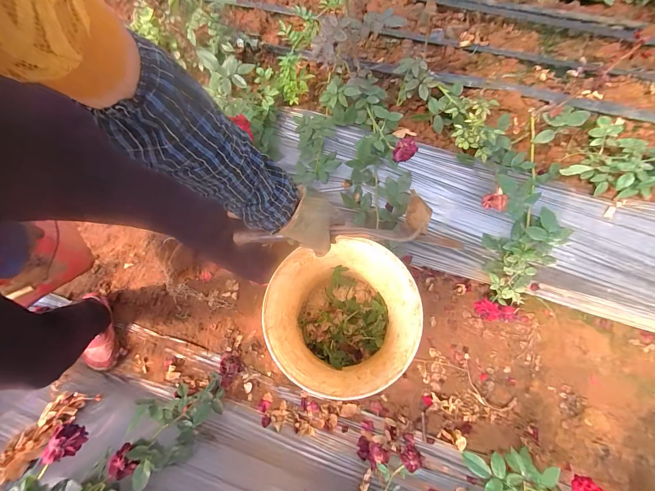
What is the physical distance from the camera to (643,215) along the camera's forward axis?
2.370ft

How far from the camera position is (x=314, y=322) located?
0.883m

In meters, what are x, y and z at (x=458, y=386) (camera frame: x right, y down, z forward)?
(0.367, 0.397, 0.834)

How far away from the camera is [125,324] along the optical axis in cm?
90.2

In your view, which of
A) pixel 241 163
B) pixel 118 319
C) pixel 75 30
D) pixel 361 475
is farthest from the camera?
pixel 118 319

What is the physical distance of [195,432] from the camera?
0.726 meters

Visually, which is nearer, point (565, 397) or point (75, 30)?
point (75, 30)

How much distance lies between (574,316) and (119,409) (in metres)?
1.291

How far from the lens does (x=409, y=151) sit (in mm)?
645

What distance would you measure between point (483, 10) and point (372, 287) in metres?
0.915

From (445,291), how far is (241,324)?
62.9 cm

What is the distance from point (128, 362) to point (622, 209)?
4.482 feet

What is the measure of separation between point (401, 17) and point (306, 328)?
0.956 meters

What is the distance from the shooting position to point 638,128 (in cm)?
77.5

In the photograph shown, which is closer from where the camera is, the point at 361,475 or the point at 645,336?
the point at 361,475

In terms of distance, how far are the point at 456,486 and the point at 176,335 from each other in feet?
2.807

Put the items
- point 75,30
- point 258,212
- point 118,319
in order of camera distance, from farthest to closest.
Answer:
point 118,319 → point 258,212 → point 75,30

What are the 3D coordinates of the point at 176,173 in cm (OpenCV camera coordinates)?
(-17.0, -8.2, 33.5)

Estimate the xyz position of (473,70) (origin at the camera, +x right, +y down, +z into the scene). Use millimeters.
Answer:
(415, -497, 844)

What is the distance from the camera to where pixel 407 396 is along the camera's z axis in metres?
0.832

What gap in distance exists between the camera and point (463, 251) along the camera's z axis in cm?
87.4

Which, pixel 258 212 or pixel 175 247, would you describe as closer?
pixel 258 212

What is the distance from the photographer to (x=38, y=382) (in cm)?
51.7
